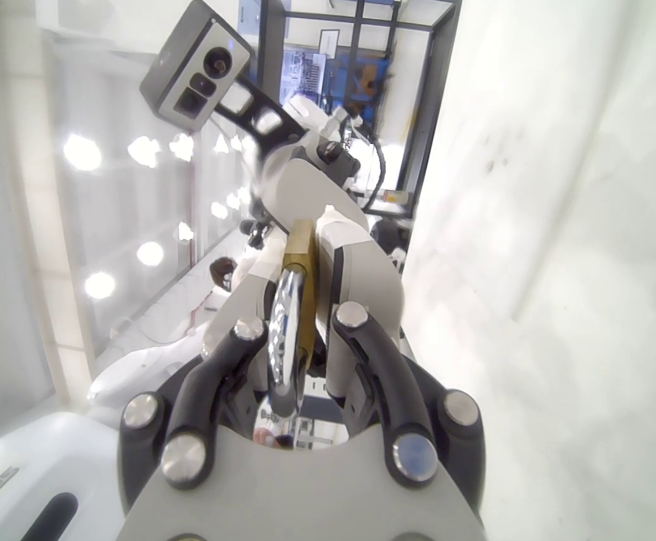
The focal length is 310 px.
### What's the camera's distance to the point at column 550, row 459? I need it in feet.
Around 0.6 ft.

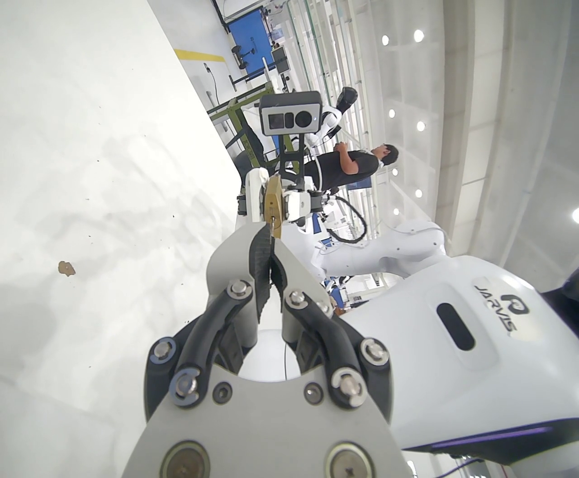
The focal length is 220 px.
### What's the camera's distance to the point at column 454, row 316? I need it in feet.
Around 1.0 ft.

